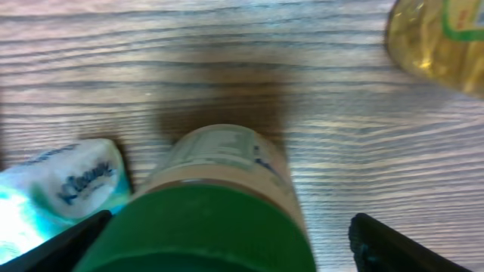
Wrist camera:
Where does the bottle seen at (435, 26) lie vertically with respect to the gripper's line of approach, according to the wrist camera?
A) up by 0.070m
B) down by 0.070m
A
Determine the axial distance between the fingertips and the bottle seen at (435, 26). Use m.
0.017m
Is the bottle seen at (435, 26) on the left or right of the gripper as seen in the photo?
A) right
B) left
A
